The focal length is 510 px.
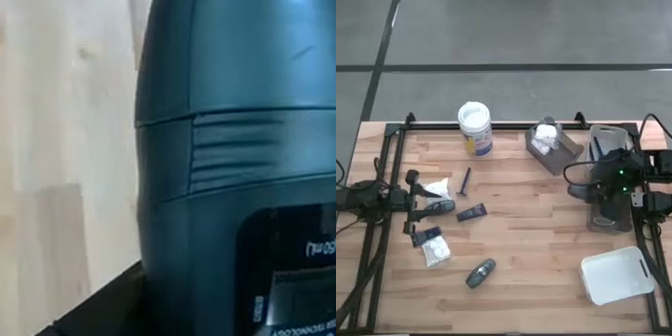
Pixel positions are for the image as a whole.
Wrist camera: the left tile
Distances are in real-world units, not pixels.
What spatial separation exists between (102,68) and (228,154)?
0.275 m

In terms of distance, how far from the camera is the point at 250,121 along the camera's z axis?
77mm

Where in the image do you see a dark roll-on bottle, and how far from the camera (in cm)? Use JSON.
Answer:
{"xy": [258, 156], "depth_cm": 7.7}

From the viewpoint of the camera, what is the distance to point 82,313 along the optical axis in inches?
3.13

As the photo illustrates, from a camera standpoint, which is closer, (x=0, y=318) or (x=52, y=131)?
(x=0, y=318)

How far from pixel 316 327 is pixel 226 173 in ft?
0.095

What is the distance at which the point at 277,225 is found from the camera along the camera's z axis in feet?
0.250

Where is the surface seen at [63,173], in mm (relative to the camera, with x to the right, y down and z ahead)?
(-63, 4, 323)

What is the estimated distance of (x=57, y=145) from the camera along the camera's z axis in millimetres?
330

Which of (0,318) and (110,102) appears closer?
(0,318)

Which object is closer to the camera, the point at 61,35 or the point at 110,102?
the point at 110,102

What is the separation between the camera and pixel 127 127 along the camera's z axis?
32.3 cm

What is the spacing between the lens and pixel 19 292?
12.00 inches

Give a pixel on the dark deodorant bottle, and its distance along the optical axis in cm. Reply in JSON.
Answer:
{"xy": [258, 187], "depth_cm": 7.7}

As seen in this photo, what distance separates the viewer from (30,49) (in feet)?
1.175

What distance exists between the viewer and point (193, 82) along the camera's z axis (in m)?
0.080

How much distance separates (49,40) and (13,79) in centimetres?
3.6

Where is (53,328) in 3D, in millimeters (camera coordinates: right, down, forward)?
(-16, 23, 75)
